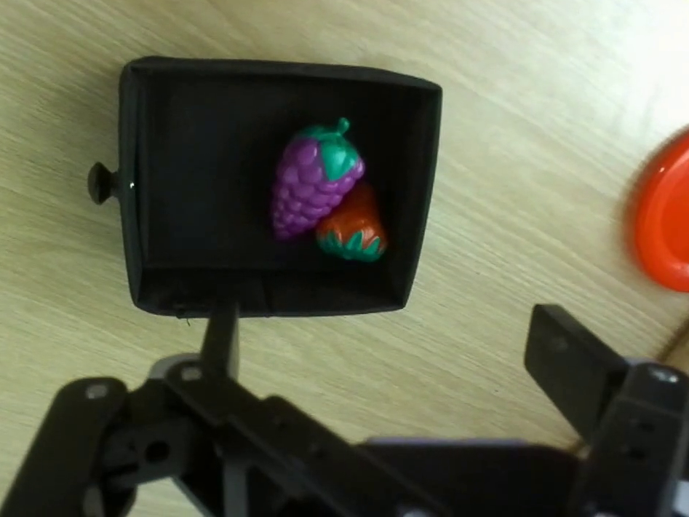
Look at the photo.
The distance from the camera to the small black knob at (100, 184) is 30.1 centimetres.
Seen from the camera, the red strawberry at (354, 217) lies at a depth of 32.0 centimetres.
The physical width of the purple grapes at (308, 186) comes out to 5.7 centimetres.
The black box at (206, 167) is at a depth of 33.8 centimetres.
